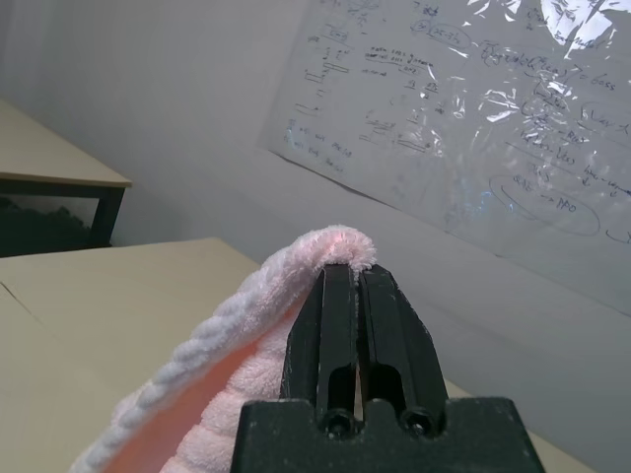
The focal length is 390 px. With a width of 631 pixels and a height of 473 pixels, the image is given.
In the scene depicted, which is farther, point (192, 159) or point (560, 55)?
point (192, 159)

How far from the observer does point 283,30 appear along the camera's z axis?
141.8 centimetres

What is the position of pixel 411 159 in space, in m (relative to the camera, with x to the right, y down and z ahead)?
(0.332, -0.255, 1.255)

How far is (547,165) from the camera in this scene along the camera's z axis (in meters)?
1.086

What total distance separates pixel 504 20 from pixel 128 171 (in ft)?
5.513

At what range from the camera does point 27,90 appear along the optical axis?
2.117m

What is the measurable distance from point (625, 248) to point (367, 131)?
81.8 centimetres

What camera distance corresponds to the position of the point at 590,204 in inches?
41.48

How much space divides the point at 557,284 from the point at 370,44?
3.114 ft

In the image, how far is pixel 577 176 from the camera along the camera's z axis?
1.058 meters

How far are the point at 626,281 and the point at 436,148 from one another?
63.9 centimetres

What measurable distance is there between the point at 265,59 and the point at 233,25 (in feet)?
0.698

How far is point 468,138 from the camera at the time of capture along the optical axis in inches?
46.02

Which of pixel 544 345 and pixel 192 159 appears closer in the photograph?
pixel 544 345

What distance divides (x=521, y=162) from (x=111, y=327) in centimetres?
112.0

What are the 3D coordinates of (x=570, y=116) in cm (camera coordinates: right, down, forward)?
(71.9, -33.3, 104.8)

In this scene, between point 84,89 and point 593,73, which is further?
point 84,89

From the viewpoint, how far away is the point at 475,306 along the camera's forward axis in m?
1.228

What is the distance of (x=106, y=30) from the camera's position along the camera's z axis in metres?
1.795

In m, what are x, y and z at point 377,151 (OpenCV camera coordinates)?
(0.228, -0.291, 1.305)

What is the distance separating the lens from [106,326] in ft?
1.993
